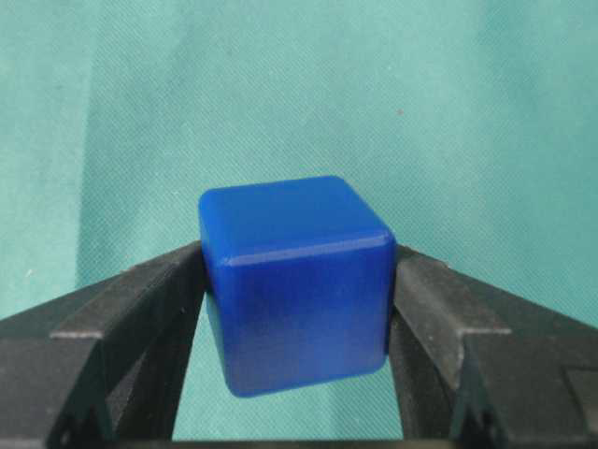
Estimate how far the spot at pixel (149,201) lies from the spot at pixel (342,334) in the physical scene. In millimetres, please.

About 139 mm.

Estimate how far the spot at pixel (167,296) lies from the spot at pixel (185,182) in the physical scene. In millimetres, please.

About 126 mm.

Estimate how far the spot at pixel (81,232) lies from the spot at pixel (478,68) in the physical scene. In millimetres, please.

About 175 mm.

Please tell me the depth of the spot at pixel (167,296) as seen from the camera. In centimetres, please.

About 12.3 cm.

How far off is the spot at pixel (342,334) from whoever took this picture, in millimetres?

About 126 mm.

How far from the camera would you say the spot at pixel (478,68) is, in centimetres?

About 25.4 cm.

